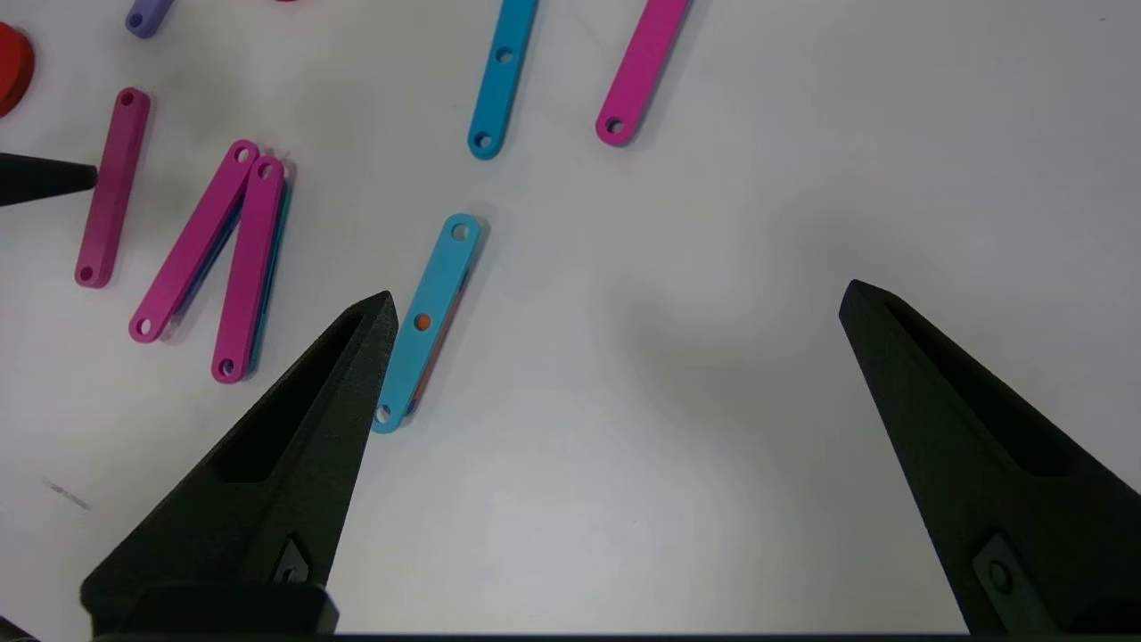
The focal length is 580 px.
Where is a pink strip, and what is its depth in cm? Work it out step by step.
Pixel: (132, 101)
Edges: (90, 287), (135, 88)
Apparent span = √((135 − 90)² + (287 − 88)²) = 204 px
True span ≈ 12.7 cm
Depth = focal length × true span / apparent span = 580 × 12.7 / 204 = 36.1 cm
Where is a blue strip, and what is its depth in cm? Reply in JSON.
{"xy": [496, 94], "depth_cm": 31.3}
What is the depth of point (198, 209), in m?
0.33
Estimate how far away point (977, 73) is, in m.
0.28
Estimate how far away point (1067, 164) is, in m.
0.27
